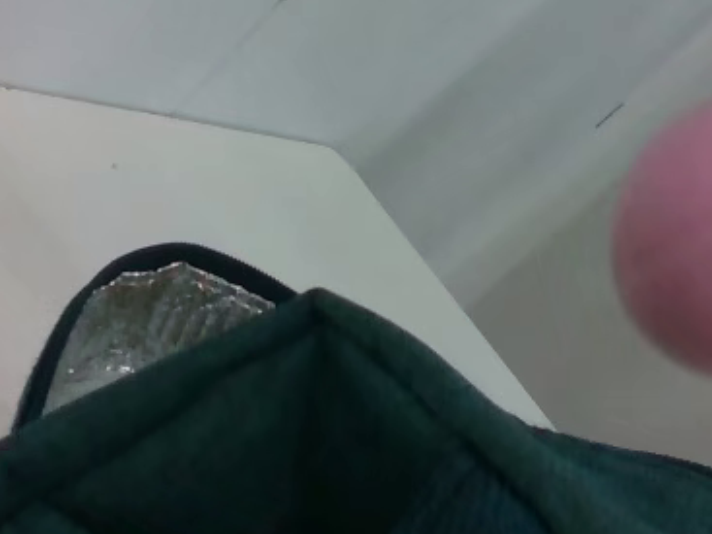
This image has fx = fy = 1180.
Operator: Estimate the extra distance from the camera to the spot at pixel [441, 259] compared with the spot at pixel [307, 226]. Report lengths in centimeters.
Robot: 67.7 centimetres
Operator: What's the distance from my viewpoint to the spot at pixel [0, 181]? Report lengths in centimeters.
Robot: 55.1 centimetres
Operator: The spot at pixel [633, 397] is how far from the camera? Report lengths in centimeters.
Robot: 175.6 centimetres
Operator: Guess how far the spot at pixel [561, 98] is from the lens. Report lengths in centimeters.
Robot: 119.8 centimetres
